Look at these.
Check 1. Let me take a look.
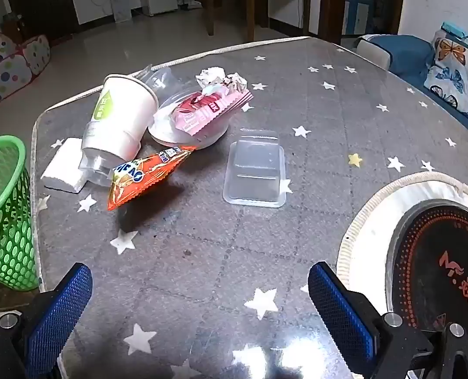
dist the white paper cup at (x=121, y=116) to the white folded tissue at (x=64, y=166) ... 88 mm
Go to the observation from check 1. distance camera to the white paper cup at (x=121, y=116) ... 240 mm
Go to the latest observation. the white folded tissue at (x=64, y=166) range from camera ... 250 mm
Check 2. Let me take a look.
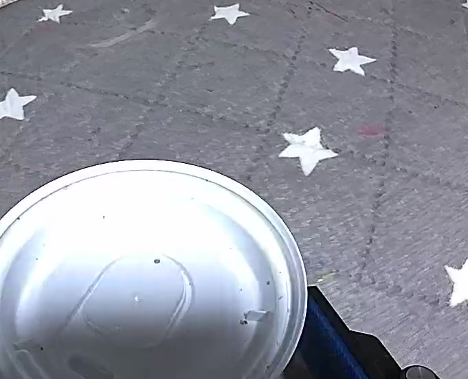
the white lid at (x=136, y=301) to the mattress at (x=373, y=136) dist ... 128 mm
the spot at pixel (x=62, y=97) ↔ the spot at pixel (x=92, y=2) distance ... 94 mm
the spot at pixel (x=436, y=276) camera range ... 149 mm
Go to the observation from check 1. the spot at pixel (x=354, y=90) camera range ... 416 mm
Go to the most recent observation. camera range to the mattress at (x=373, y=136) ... 186 mm
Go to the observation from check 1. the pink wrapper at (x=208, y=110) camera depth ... 222 mm
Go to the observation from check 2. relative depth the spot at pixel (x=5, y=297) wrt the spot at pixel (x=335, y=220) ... -59 mm
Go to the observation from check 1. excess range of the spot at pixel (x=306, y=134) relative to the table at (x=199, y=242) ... 102 mm
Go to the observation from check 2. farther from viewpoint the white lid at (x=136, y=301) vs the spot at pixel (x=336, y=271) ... The spot at pixel (x=336, y=271)
